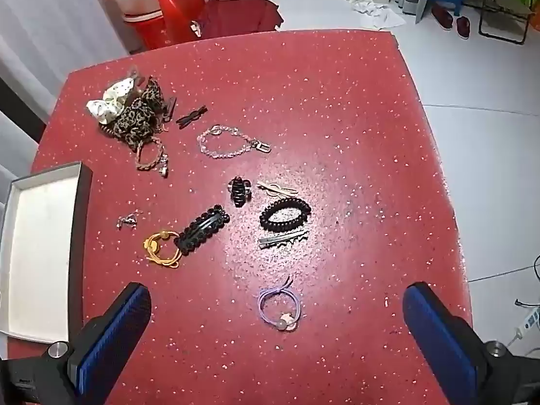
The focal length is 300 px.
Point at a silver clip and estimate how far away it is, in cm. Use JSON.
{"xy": [298, 233], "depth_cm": 38.1}
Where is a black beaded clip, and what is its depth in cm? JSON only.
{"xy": [214, 218], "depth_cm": 39.5}
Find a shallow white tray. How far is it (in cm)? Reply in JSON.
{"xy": [44, 218], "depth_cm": 41.8}
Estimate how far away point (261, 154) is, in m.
0.435
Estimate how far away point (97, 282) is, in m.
0.376
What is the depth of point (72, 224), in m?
0.375
